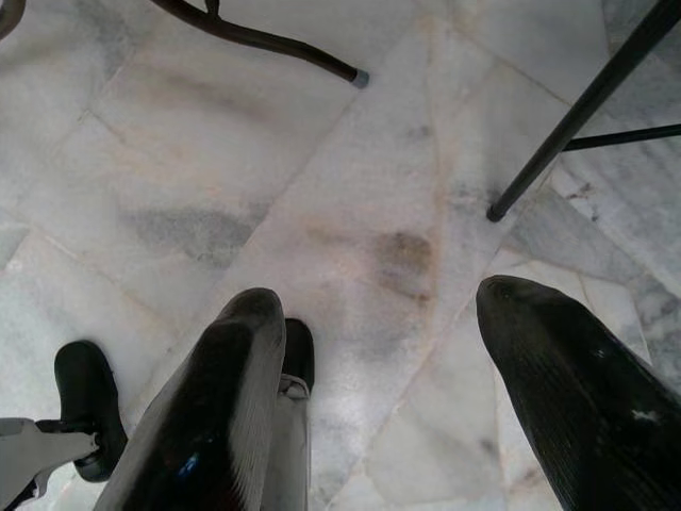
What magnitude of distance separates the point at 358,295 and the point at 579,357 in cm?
57.3

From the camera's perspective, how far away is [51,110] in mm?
658

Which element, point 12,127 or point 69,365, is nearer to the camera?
point 69,365

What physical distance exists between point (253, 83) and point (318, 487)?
0.608 metres

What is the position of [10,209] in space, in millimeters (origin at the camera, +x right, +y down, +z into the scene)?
(-496, -64, 640)

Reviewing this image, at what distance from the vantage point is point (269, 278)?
636 millimetres

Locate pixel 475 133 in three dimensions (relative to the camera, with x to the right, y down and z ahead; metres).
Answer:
(0.207, -0.183, 0.664)

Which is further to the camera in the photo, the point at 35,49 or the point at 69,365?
the point at 35,49

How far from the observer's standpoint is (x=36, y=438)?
446 millimetres

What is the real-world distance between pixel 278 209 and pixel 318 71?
22.6 cm

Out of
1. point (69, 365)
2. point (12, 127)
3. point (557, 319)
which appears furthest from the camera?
point (12, 127)

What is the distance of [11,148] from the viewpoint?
0.650 meters

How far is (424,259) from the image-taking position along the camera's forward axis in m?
0.643

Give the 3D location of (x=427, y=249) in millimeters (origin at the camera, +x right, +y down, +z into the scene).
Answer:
(129, -3, 645)

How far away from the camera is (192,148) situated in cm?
65.5

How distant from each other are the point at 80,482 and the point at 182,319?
0.264 meters

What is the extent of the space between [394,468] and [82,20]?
0.831 m

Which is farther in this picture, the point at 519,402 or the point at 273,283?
the point at 273,283

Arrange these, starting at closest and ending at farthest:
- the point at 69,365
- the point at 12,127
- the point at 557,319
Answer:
the point at 557,319, the point at 69,365, the point at 12,127

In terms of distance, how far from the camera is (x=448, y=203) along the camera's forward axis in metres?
0.653

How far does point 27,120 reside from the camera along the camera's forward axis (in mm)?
655

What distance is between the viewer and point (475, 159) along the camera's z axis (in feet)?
2.168

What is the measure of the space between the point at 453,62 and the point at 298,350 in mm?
501
